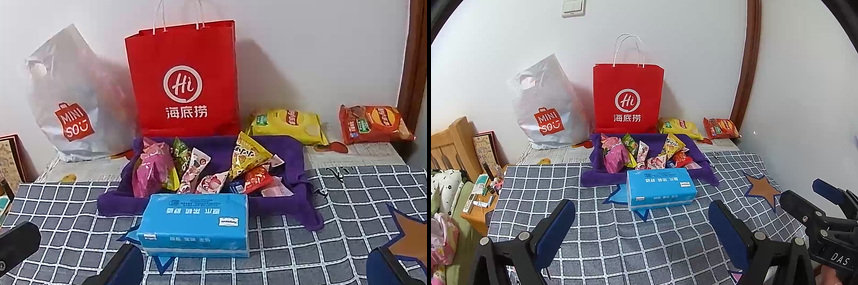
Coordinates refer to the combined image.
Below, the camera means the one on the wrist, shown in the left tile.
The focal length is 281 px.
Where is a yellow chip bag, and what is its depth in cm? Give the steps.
Location: (288, 125)
Edges: (252, 119), (323, 131)
Apparent size = √((323 - 252)² + (131 - 119)²) = 72 px
Physical size ≈ 16.8 cm
Distance = focal length · physical size / apparent size = 281 · 16.8 / 72 = 65.6 cm
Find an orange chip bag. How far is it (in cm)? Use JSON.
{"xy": [375, 123], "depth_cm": 65.8}
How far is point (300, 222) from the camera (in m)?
0.446
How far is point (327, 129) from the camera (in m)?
0.723
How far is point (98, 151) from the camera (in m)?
0.602
